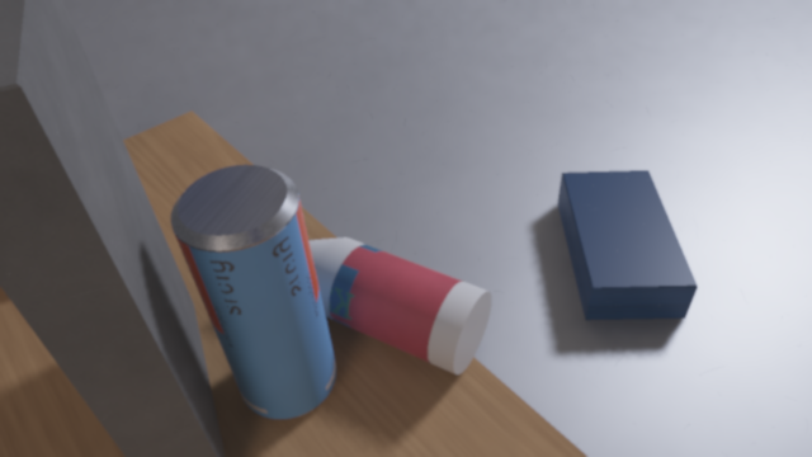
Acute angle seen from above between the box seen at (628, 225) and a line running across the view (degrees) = 89
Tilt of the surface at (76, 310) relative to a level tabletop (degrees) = 90
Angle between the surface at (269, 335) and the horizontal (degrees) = 90
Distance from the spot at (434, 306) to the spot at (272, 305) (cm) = 9.2
